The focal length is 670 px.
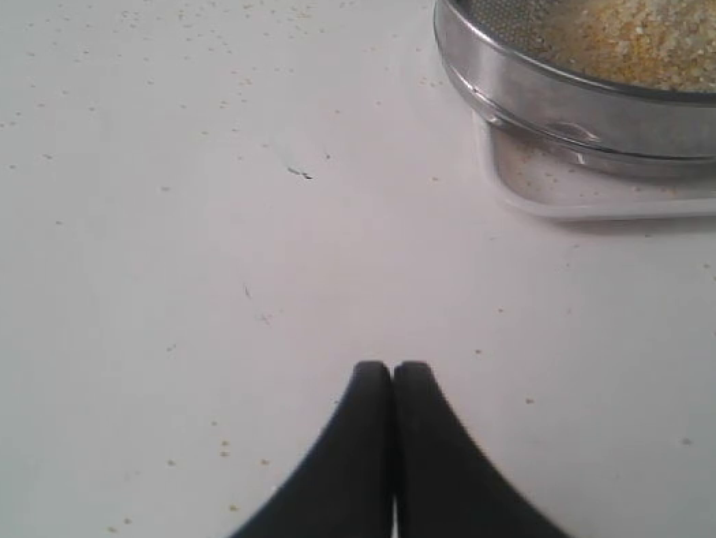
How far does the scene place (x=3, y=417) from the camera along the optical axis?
249 millimetres

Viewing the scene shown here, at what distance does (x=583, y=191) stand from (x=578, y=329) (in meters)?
0.073

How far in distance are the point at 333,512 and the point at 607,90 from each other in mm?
223

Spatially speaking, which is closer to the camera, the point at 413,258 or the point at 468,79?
the point at 413,258

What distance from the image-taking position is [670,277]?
267 millimetres

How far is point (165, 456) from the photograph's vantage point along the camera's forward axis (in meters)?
0.234

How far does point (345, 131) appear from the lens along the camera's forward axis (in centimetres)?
33.4

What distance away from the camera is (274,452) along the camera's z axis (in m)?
0.232

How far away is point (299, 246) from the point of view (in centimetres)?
29.0

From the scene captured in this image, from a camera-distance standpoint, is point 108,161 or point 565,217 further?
point 108,161

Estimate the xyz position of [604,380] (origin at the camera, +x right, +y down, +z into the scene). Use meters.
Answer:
(0.088, 0.039, 0.240)

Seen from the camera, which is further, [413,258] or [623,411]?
[413,258]

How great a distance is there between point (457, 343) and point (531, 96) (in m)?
0.108

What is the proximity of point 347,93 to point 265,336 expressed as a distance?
0.499ft

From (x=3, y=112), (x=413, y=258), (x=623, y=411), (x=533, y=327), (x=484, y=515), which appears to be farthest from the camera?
(x=3, y=112)

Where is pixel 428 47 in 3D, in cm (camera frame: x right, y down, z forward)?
(4.0, -12.5, 37.2)

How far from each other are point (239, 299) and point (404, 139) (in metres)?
0.117

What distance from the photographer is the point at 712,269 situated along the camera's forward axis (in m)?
0.268

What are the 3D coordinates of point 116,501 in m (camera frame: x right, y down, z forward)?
(-0.077, 0.074, 0.225)

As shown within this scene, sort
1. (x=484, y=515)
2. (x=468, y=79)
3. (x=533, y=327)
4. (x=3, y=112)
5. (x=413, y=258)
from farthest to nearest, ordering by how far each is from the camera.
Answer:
(x=3, y=112) → (x=468, y=79) → (x=413, y=258) → (x=533, y=327) → (x=484, y=515)

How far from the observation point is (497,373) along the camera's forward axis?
0.803ft

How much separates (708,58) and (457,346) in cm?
18.9

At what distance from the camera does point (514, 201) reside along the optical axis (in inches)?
11.19
